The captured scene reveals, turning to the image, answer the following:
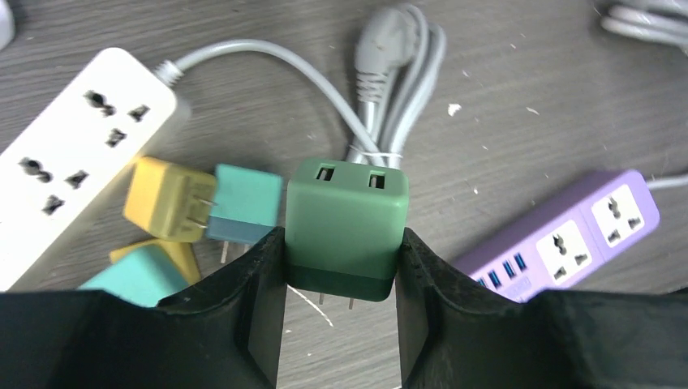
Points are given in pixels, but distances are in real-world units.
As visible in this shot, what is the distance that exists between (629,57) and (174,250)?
1.199 ft

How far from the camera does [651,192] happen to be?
0.287 meters

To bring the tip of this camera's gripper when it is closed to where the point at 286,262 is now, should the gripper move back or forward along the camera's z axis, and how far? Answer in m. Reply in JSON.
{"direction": "back", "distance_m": 0.023}

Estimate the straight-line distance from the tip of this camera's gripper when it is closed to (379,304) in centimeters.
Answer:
12.3

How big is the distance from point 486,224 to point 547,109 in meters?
0.102

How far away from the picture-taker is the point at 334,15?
0.238 m

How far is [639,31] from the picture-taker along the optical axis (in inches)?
9.72

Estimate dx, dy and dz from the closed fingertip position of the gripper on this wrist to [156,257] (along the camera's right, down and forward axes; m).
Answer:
(-0.098, 0.015, 0.037)

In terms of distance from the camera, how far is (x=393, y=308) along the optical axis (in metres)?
0.255

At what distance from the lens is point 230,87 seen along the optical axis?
0.230 metres

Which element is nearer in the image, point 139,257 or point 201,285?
point 201,285

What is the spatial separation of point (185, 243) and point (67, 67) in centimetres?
13.0

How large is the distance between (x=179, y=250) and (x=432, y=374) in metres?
0.176

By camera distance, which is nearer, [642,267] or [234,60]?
[234,60]

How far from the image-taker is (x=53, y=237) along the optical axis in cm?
18.9

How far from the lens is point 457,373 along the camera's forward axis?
6.3cm

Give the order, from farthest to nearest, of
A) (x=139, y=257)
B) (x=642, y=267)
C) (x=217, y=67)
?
(x=642, y=267)
(x=217, y=67)
(x=139, y=257)

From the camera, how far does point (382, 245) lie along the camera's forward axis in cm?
11.8

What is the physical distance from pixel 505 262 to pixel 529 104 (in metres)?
0.123

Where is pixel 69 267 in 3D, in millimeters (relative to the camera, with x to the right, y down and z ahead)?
(-173, 44, 218)

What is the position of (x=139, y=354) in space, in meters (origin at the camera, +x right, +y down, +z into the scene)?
(-0.027, 0.021, 0.046)

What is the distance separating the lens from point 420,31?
0.210 m

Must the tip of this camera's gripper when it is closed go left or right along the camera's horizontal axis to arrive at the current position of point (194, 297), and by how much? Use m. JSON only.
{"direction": "left", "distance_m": 0.030}

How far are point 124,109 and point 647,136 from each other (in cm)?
38.1

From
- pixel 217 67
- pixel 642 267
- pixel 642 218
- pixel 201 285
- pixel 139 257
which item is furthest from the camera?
pixel 642 267

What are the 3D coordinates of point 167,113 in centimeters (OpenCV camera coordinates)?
(-9.9, -4.7, 19.6)

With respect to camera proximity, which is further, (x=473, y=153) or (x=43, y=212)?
(x=473, y=153)
